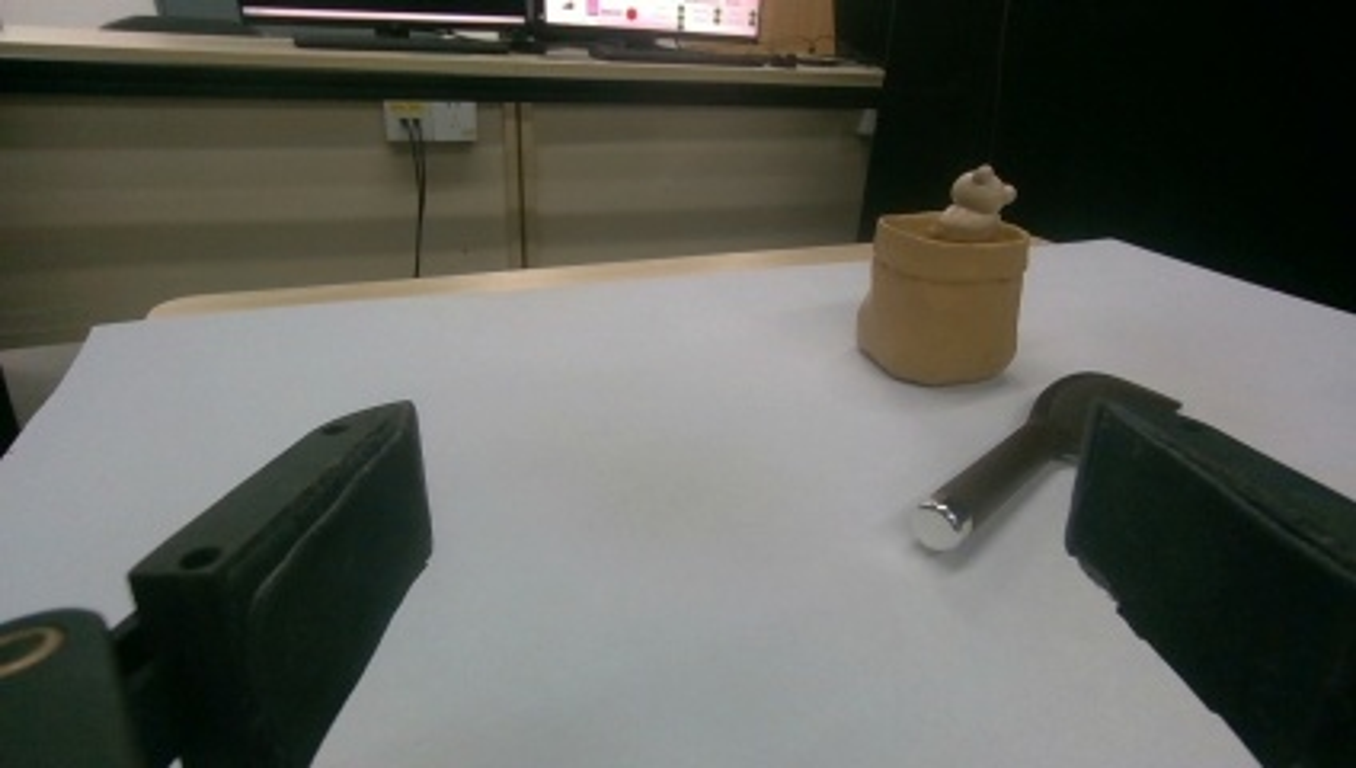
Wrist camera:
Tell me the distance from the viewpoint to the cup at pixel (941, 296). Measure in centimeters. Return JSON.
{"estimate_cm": 34.2}
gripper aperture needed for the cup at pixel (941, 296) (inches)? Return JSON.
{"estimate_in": 3.0}
